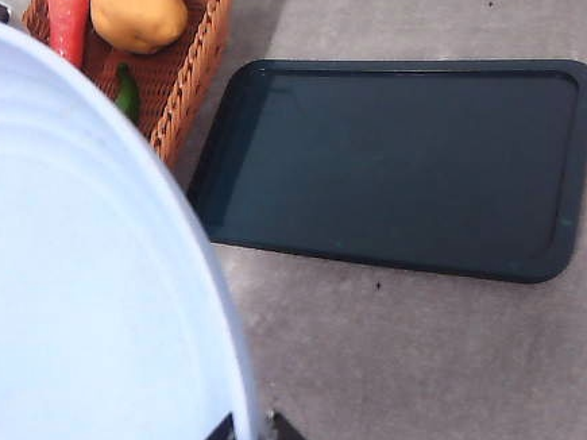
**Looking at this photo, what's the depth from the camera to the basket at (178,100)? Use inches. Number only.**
17.0

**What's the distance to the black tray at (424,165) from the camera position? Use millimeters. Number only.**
415

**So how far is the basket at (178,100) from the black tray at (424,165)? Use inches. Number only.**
7.0

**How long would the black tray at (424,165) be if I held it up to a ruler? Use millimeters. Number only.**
266

